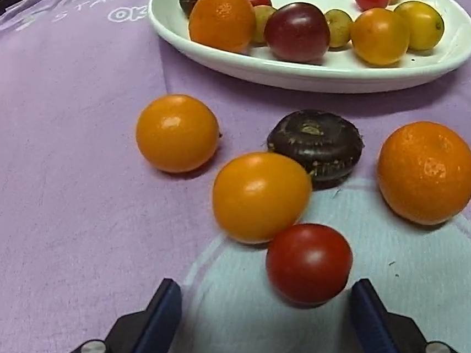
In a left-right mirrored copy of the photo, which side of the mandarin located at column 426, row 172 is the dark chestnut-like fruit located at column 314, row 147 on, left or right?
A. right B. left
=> A.
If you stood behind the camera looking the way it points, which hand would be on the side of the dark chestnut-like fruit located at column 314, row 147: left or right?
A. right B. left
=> A.
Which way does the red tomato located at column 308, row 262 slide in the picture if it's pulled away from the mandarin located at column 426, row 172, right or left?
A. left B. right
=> A.
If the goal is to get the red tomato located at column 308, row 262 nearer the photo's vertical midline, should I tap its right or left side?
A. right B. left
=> A.
